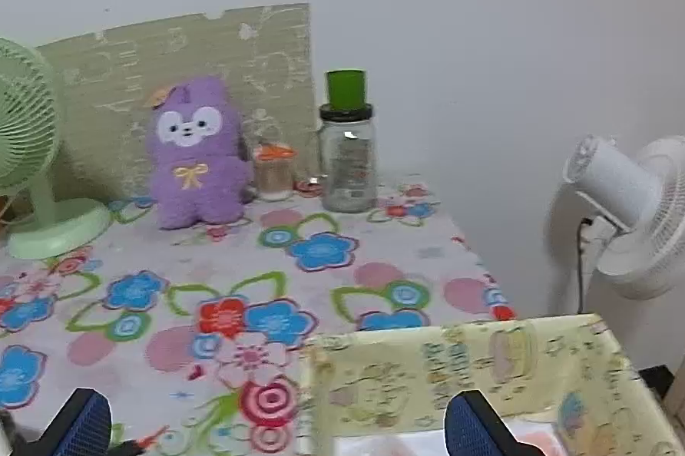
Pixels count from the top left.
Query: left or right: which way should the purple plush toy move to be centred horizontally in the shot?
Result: Right
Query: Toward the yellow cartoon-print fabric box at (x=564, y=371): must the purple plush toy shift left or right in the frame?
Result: Right
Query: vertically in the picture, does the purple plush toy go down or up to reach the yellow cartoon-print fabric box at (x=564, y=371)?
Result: Down
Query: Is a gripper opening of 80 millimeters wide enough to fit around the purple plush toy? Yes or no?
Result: No
